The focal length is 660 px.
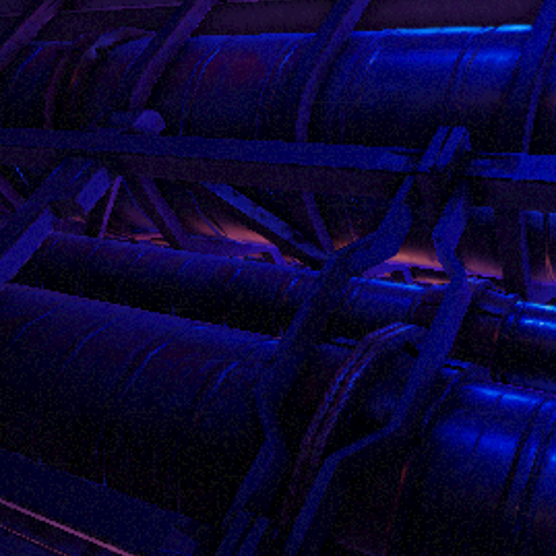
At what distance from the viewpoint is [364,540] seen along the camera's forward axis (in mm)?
2507

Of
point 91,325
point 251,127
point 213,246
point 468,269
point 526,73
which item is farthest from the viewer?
point 213,246

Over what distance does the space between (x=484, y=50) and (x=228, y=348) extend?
2503 millimetres

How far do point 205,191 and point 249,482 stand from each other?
279 centimetres

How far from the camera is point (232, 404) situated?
10.4 feet

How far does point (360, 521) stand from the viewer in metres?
2.53

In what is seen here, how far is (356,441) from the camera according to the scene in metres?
2.48

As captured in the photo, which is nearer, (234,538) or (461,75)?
(234,538)

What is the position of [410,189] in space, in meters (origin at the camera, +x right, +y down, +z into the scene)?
(0.68, -0.43, 3.34)

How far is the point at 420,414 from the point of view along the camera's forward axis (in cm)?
261

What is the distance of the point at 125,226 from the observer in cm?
658

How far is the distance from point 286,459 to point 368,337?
2.26 ft

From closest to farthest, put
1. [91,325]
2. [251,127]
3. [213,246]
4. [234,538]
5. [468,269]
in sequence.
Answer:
[234,538]
[91,325]
[468,269]
[251,127]
[213,246]

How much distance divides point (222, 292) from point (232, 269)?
0.65 feet

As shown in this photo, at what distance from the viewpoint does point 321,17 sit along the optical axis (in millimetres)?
5949

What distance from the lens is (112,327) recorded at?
3965mm

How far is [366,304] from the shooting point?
4266 millimetres

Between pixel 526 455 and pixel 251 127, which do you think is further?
pixel 251 127

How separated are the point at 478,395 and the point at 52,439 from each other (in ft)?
7.38

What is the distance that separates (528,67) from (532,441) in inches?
89.6

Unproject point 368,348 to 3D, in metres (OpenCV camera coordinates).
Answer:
(0.42, 0.33, 2.92)

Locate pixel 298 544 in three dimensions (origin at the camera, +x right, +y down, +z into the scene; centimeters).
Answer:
(8, 96, 228)
